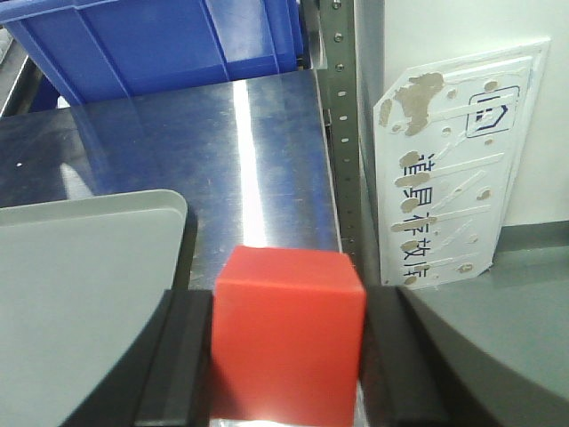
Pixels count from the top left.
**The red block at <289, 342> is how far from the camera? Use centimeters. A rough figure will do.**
10 cm

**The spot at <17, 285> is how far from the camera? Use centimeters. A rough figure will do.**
37 cm

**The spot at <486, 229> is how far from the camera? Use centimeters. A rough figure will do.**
104 cm

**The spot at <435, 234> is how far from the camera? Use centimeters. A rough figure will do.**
103 cm

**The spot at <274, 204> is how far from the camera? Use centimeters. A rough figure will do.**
39 cm

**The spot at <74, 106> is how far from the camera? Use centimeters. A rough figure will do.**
58 cm

